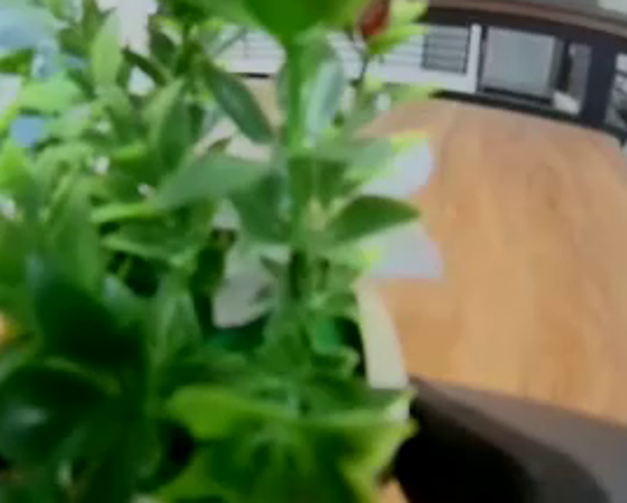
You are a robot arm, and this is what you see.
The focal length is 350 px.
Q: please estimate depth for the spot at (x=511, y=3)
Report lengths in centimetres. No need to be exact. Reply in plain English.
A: It's about 62 cm away.
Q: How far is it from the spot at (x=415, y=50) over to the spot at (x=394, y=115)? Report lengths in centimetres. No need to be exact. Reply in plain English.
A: Straight line: 645 cm.
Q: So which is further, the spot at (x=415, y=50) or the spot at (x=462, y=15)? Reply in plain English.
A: The spot at (x=415, y=50).
